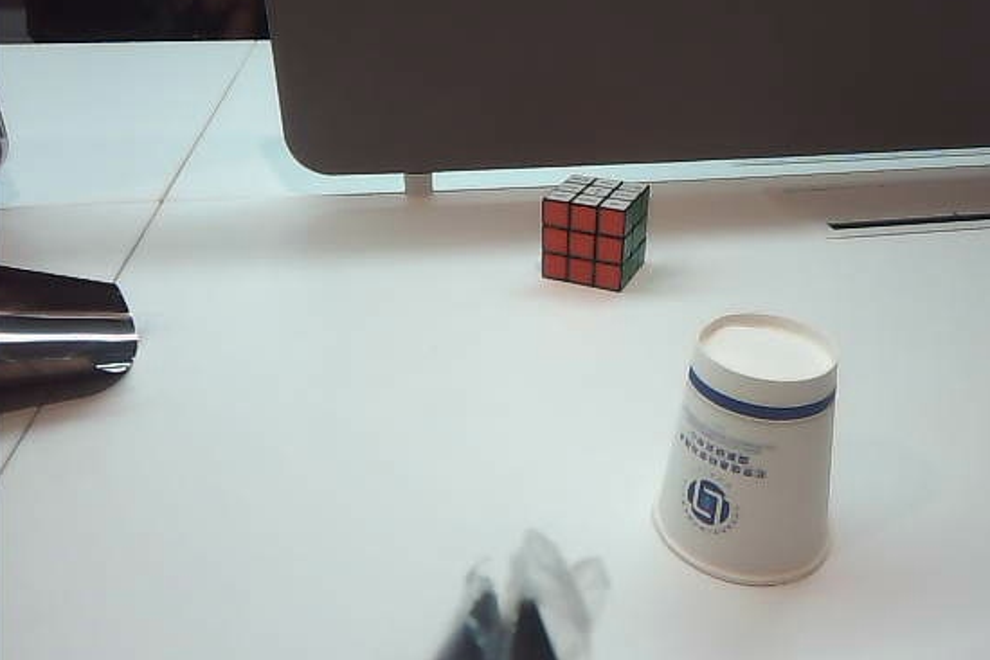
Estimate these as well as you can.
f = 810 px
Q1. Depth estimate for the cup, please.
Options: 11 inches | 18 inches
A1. 11 inches

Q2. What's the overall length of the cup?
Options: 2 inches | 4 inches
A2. 4 inches

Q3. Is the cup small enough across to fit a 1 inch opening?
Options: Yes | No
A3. No

